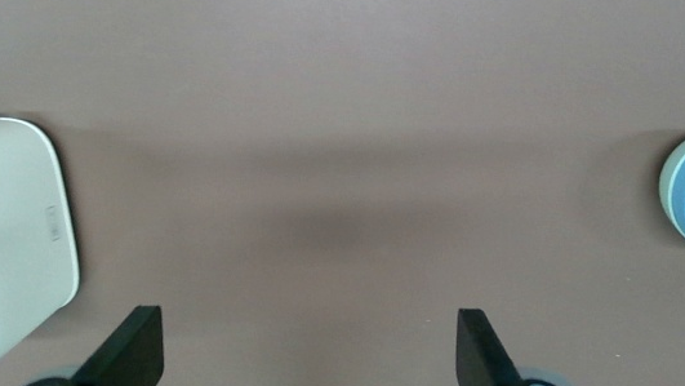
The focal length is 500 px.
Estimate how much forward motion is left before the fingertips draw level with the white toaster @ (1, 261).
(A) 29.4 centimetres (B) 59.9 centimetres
(A)
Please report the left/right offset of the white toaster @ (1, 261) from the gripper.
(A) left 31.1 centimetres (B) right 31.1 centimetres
(A)
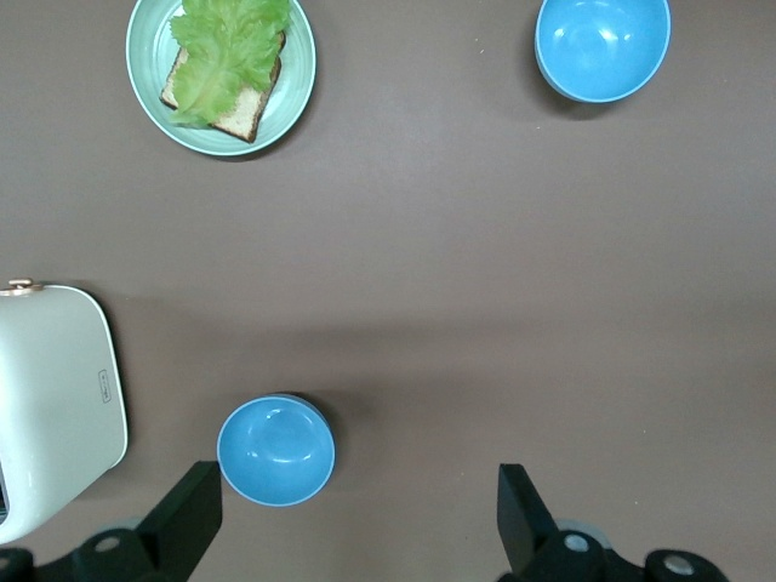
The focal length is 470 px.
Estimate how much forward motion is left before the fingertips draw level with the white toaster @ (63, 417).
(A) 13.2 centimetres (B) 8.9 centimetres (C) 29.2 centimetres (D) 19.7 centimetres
(C)
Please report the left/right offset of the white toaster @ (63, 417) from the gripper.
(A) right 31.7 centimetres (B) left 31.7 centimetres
(B)
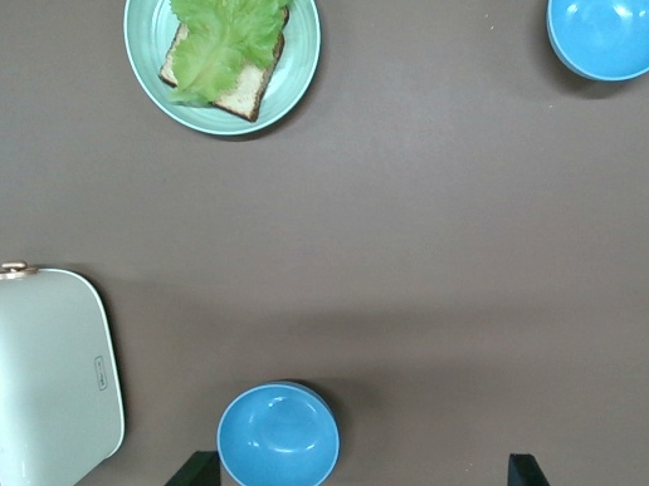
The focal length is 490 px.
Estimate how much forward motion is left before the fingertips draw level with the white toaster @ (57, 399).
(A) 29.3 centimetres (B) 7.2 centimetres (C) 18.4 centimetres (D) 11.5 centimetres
(A)
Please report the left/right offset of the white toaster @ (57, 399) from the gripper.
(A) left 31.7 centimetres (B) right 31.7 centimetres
(A)
